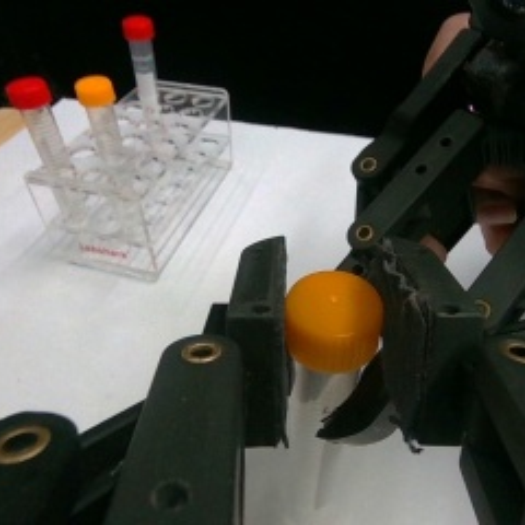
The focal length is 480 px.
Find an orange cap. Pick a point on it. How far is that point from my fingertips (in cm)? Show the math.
Where the fingertips would meet: pixel (329, 294), depth ~ 11.4 cm
Orange cap: pixel (331, 300), depth ~ 9.0 cm
Ahead = object depth - fingertip depth = 9.0 - 11.4 = -2.4 cm
Right of the fingertips ~ -0.2 cm
Down from the fingertips ~ 0.0 cm
Straight-line distance = sqrt(ahead**2 + right**2 + down**2) = sqrt((-2.4)**2 + (-0.2)**2 + 0.0**2) = 2.4 cm
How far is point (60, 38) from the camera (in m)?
1.054
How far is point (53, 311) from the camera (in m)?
0.310
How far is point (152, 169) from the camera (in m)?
0.312
